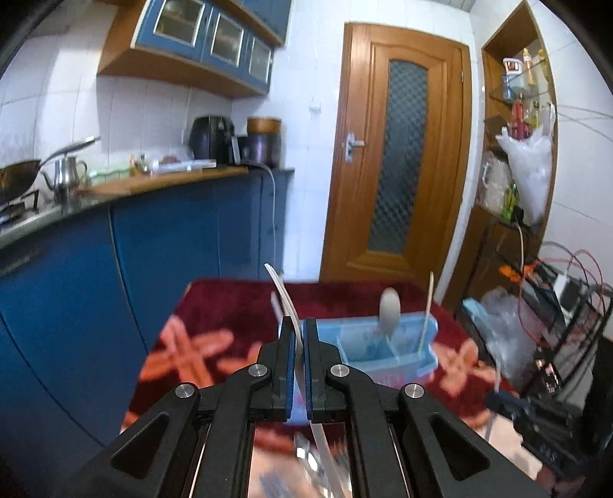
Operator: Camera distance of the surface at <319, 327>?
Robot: ~0.24 m.
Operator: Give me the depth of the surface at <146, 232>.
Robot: ~0.57 m.
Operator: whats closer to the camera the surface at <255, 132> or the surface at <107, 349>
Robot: The surface at <107, 349>.
